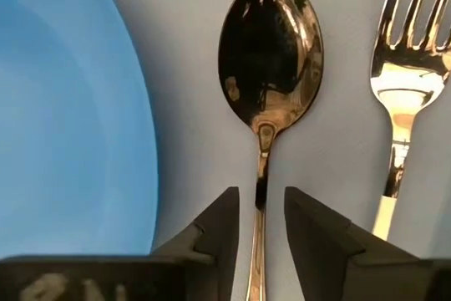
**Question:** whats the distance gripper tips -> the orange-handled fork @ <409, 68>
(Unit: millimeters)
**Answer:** 71 mm

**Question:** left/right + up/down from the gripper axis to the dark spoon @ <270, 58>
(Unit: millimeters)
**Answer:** 1 mm to the right, 53 mm up

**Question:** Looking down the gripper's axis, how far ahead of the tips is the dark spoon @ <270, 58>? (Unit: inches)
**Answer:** 0.5 in

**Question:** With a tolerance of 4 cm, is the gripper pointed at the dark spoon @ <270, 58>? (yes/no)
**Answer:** no

